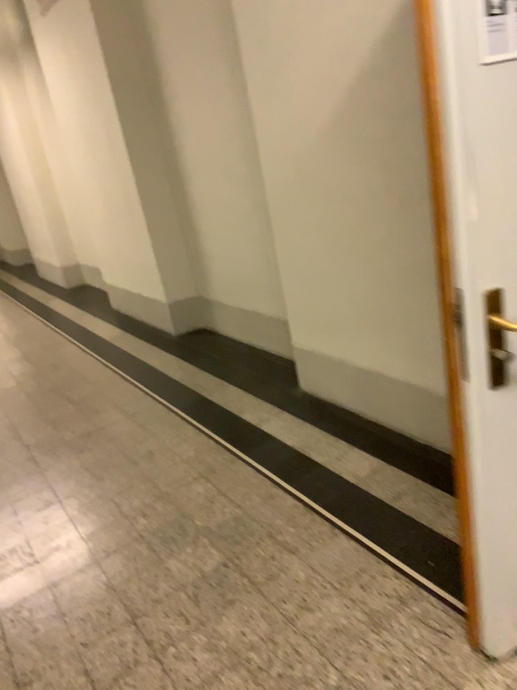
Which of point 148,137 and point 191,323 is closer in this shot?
point 148,137

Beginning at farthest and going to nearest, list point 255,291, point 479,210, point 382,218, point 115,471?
point 255,291
point 115,471
point 382,218
point 479,210

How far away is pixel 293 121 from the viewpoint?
8.77ft

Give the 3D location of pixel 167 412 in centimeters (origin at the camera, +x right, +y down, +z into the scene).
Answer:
(-55, 46, 354)

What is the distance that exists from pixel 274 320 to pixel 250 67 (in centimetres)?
164

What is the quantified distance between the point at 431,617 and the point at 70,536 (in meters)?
1.55

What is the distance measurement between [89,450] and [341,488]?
1.53 metres

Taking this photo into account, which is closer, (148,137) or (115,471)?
(115,471)

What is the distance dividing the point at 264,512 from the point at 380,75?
1792 millimetres

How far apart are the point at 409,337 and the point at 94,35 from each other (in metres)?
3.30

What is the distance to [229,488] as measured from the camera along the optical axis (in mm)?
2645

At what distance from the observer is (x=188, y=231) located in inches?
186

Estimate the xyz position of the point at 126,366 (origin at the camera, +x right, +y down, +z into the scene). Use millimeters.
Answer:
(-1003, 223, 4426)

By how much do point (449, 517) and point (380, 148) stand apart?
1.45 meters

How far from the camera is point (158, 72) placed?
13.8 feet

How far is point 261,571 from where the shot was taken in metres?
2.11

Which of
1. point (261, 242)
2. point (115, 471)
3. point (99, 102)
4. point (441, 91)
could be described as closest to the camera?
point (441, 91)

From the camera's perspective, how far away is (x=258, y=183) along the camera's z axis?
11.6ft

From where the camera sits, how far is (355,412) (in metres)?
3.07

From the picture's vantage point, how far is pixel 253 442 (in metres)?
3.00

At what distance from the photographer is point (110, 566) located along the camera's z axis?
2.29 m

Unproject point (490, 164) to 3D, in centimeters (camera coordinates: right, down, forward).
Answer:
(48, -36, 119)
